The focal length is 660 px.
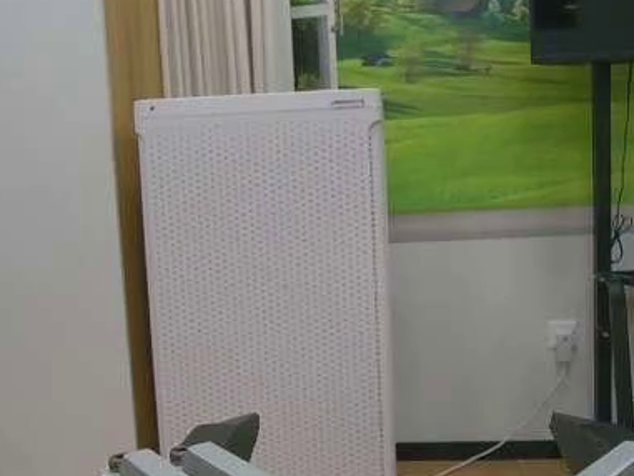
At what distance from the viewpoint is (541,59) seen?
1.633 meters

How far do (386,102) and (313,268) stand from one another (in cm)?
68.6

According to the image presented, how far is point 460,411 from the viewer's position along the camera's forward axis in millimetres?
1979

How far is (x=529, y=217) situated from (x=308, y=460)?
37.89 inches

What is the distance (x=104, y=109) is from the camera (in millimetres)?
1571

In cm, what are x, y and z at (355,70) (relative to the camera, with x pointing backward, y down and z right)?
(-197.1, -49.2, 11.6)

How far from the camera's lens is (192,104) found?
4.925 feet

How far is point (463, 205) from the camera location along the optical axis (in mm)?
1942

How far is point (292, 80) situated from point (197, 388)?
898 millimetres

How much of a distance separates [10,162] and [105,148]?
0.767 feet

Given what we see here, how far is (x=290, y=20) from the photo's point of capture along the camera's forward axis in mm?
1921

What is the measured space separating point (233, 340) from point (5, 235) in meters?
0.607

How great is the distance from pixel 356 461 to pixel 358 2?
4.249 feet

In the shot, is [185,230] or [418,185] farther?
[418,185]

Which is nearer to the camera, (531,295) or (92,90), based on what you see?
(92,90)

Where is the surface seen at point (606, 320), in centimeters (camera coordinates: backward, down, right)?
(-174.3, 22.8, 80.1)

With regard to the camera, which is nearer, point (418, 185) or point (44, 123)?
point (44, 123)

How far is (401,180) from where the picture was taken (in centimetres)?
195.7

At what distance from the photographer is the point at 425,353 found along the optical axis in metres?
1.988

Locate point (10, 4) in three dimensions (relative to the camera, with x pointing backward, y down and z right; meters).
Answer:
(-1.589, -0.532, -0.696)

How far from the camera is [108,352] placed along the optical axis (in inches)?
63.06
